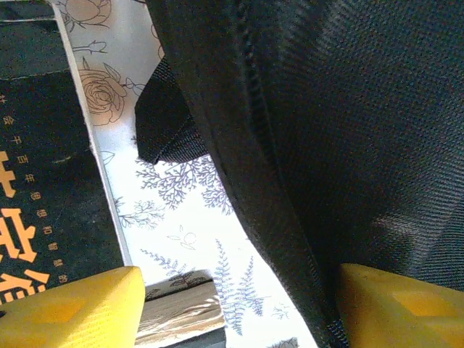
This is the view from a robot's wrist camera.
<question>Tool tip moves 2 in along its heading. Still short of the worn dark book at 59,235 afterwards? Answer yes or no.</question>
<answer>No.</answer>
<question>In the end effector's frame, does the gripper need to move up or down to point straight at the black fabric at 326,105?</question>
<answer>Up.</answer>
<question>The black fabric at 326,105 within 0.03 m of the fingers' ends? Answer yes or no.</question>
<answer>No.</answer>
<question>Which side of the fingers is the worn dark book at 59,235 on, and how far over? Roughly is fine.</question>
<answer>Left by 8 cm.</answer>
